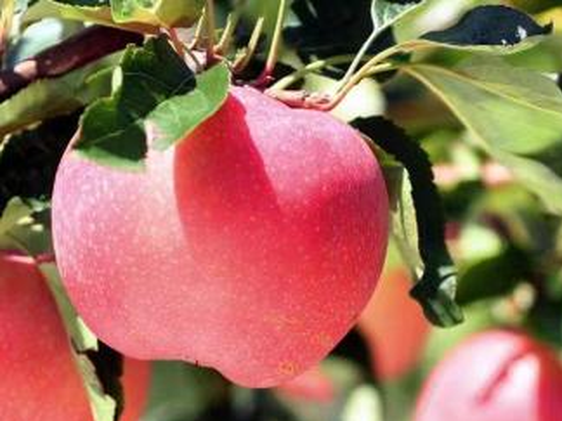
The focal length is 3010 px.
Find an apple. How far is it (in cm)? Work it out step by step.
Pixel: (229, 243)
Endpoints: (59, 271), (385, 212)
Apparent size = √((385 − 59)² + (271 − 212)²) = 331 px
Actual size ≈ 7.8 cm
Depth = focal length × actual size ÷ apparent size = 3010 × 7.8 ÷ 331 = 70.9 cm
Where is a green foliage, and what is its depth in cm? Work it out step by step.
Pixel: (417, 219)
Endpoints: (384, 118), (450, 326)
Apparent size = √((450 − 384)² + (326 − 118)²) = 218 px
Actual size ≈ 5.5 cm
Depth = focal length × actual size ÷ apparent size = 3010 × 5.5 ÷ 218 = 75.9 cm
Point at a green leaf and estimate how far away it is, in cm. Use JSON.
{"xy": [555, 99], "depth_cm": 73.6}
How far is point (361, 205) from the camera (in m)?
0.720
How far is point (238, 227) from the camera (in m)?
0.707
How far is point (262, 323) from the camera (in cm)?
71.4
